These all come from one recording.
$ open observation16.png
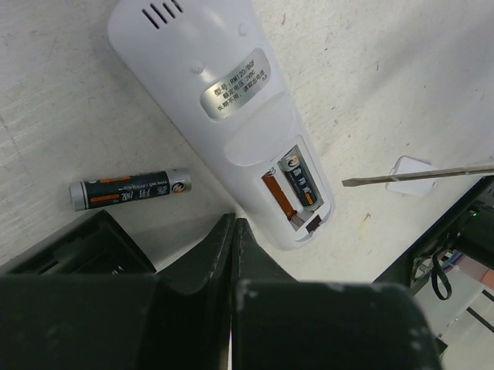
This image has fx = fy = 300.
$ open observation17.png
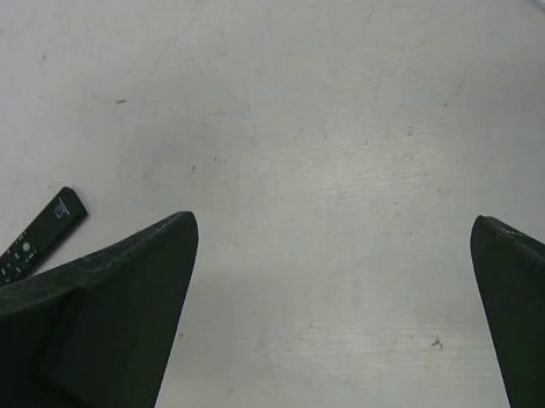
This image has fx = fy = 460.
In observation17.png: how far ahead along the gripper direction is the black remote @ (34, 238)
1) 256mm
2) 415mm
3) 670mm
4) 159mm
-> 4
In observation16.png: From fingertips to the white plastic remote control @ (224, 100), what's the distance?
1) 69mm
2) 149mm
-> 1
